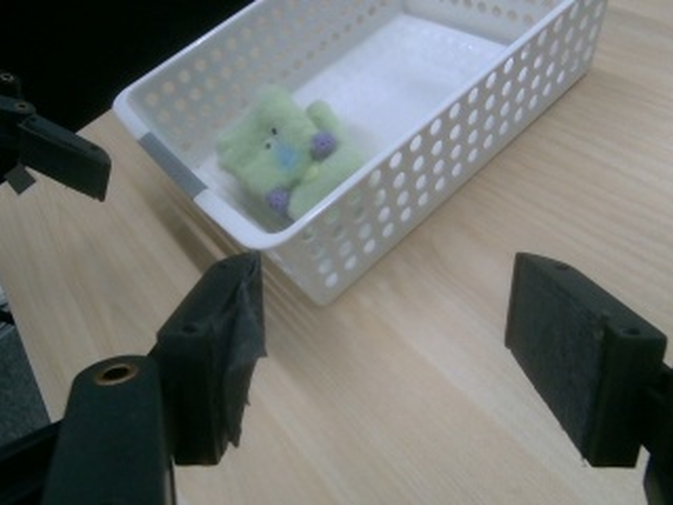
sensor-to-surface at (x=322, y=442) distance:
9.3 inches
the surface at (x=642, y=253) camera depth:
9.6 inches
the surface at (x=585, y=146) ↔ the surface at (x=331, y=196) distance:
7.4 inches
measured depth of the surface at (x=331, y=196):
8.5 inches
